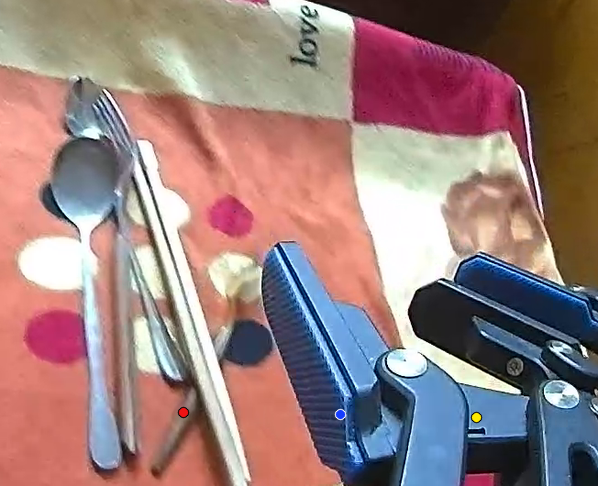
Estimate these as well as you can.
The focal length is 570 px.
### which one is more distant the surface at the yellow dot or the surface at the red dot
the surface at the red dot

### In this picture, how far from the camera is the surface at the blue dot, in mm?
around 86 mm

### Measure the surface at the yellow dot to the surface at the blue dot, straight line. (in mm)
around 24 mm

